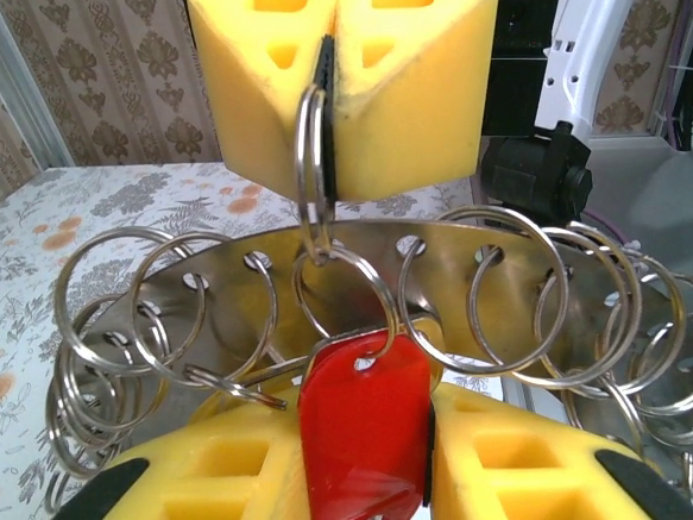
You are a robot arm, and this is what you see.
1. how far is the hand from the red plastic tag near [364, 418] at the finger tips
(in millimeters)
20 millimeters
